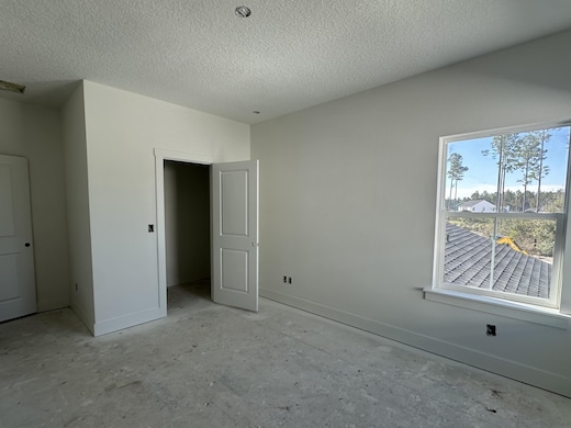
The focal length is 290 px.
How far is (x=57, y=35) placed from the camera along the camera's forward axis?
6.98ft

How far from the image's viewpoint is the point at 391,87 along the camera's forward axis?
3.10 meters

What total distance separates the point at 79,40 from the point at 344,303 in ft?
11.6

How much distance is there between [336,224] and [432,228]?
1.05 metres

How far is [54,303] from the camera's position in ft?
11.8

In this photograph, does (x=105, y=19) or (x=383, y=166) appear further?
(x=383, y=166)

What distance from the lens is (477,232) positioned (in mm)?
2685

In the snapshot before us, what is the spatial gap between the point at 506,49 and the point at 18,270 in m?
5.46

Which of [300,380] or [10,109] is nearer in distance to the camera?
[300,380]

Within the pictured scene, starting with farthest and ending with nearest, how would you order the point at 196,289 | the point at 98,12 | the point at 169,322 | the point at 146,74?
the point at 196,289 > the point at 169,322 > the point at 146,74 > the point at 98,12

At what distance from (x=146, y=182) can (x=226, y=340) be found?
202cm

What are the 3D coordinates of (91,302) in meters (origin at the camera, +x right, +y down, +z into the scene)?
(-2.09, 0.96, 2.93)

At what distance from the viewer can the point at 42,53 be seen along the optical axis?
2348 millimetres

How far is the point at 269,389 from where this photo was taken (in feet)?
7.03

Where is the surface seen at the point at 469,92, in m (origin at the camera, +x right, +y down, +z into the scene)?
(1.57, -1.03, 2.65)

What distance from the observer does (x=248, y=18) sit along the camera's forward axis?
2032mm

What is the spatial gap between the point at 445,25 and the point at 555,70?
910 millimetres

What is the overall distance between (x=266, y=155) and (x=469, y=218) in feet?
8.93

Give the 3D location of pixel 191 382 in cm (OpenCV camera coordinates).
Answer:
(-75, 135, 218)

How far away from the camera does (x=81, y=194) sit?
3.05 meters

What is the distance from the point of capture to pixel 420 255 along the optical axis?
2.91 m

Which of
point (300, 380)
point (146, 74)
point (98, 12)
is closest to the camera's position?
point (98, 12)

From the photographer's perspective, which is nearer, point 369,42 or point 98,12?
point 98,12
